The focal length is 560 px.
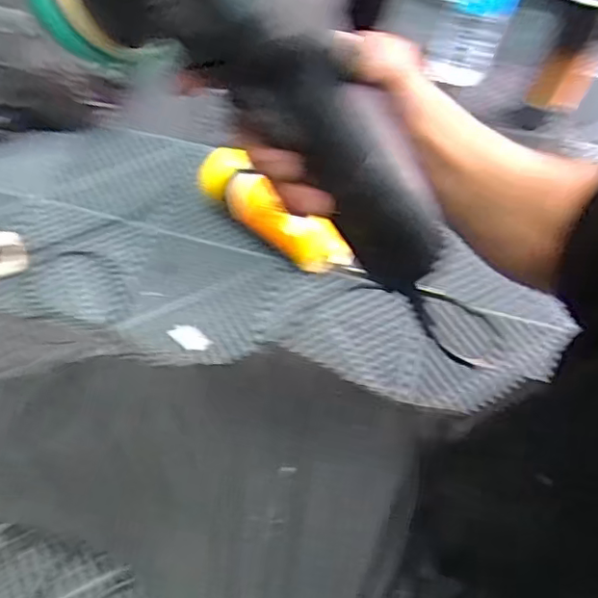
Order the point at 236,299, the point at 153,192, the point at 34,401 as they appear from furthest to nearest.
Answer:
the point at 153,192 → the point at 236,299 → the point at 34,401

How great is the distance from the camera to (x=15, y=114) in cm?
82.6

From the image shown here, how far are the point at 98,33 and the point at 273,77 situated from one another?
0.107 m

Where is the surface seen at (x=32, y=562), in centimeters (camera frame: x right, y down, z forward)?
(-28.3, 28.0, 54.6)

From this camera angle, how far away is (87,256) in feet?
2.556

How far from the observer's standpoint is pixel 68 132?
2.902 feet

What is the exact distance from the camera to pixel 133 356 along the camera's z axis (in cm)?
70.0

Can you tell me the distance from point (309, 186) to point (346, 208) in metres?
0.025

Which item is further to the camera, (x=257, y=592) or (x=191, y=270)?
(x=191, y=270)

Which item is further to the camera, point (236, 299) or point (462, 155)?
point (236, 299)

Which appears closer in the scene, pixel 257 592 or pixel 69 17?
pixel 69 17

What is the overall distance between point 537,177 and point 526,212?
0.024m

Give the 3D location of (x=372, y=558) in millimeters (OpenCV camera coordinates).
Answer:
(54, 196, 426)

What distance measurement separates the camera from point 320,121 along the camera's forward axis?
11.33 inches

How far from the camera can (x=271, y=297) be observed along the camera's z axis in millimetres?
779

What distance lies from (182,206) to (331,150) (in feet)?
1.922

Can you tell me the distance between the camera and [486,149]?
0.402 meters

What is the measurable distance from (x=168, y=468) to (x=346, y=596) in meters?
0.170

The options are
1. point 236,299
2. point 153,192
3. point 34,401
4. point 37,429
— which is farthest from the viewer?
point 153,192

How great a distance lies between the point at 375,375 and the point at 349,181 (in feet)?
1.483

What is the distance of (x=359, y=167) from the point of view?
0.311 metres

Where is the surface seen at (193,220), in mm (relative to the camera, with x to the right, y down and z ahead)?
(-163, -119, 842)

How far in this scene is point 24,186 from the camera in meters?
0.835
